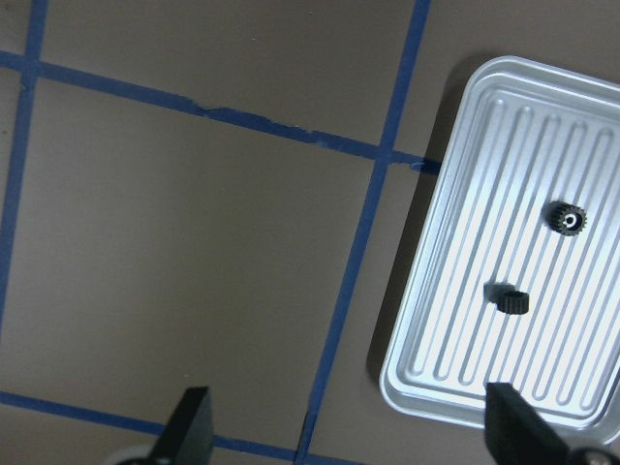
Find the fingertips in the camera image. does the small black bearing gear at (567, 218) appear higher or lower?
higher
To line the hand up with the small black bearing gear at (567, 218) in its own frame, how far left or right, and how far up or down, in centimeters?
right: 16.8 / up: 5.0
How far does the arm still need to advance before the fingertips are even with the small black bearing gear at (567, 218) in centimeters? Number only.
16.5
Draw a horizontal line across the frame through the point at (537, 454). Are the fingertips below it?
no
